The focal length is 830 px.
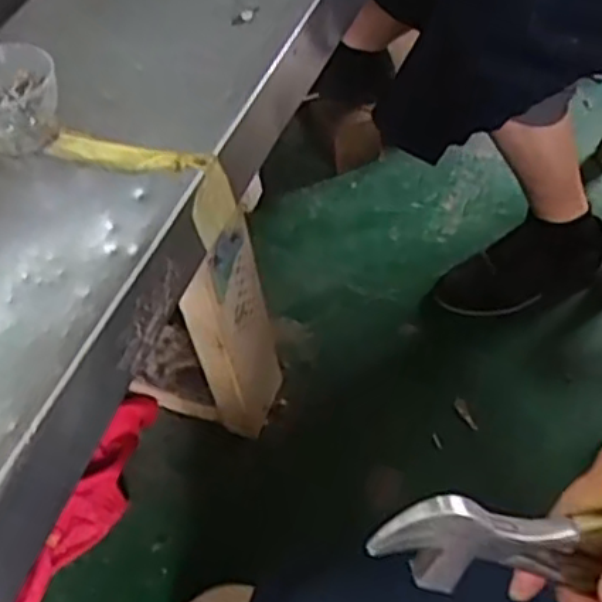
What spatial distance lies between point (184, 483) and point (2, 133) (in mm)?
716

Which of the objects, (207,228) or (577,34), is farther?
(577,34)

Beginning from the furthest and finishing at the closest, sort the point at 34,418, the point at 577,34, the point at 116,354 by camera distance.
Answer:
1. the point at 577,34
2. the point at 116,354
3. the point at 34,418

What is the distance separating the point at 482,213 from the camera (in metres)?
1.36

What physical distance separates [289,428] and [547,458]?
1.163 ft

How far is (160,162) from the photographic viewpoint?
0.53 m

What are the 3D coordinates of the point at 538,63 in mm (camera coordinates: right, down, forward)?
(280, -279, 936)

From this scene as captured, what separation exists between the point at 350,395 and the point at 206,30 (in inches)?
27.38

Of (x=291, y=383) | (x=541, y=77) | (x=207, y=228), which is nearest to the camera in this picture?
(x=207, y=228)

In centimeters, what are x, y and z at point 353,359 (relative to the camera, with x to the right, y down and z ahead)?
(7.9, 8.6, 124.9)

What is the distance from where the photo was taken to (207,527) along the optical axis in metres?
1.12

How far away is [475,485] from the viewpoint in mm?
1116

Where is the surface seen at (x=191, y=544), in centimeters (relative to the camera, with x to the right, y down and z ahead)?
(-13.9, 31.1, 111.4)

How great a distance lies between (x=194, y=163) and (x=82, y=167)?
74 mm

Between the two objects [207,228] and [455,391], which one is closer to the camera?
[207,228]

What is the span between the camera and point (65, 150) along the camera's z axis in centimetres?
54.4

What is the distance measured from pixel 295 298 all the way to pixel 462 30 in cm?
54.3

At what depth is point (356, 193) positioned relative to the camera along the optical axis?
141.5cm

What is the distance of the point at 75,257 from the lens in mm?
492

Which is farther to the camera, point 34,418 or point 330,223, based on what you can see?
point 330,223

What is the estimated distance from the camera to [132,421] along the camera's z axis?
1169 millimetres

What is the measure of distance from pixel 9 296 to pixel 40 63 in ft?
0.54

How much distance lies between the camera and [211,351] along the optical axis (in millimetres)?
964
